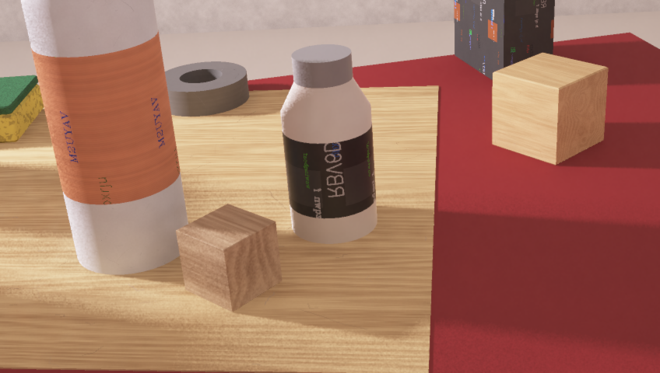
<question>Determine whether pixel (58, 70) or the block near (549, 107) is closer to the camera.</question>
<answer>pixel (58, 70)</answer>
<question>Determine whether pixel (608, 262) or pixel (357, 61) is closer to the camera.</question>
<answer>pixel (608, 262)</answer>
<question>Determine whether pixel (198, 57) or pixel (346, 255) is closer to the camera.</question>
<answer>pixel (346, 255)</answer>
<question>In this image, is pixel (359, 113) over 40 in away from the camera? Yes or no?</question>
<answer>no</answer>
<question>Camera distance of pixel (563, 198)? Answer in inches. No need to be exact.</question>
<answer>20</answer>
